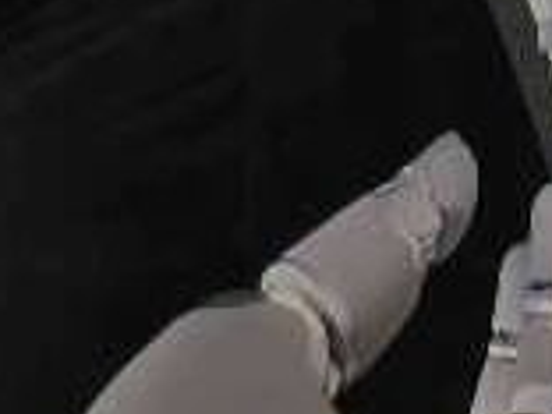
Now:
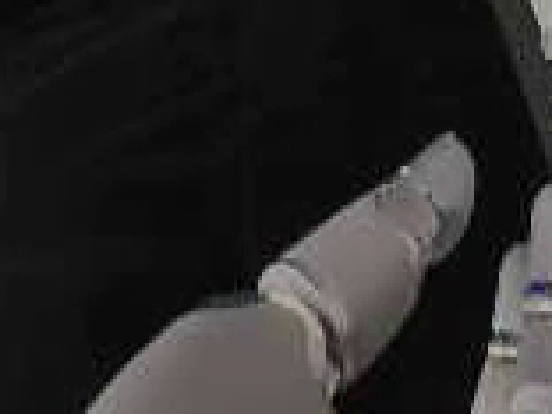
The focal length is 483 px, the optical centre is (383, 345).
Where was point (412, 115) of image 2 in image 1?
[412, 113]
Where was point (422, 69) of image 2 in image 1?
[421, 67]
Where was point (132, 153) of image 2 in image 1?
[132, 153]
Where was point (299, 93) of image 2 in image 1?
[298, 92]
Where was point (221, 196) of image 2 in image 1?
[220, 195]
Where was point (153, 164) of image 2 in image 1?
[153, 164]
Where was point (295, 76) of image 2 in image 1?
[294, 75]
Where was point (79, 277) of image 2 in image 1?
[79, 277]
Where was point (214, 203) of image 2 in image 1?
[213, 202]
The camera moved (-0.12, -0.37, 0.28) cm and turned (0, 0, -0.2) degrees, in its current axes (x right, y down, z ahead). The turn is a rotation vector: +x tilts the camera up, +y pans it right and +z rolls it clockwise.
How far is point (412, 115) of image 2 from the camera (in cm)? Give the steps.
Same point in image 1: (412, 113)
Lens distortion: too large to triangulate
Depth by eye ~ 94.8 cm
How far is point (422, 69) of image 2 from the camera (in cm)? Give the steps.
Same point in image 1: (421, 67)
Lens distortion: too large to triangulate
Depth by eye ~ 97.9 cm
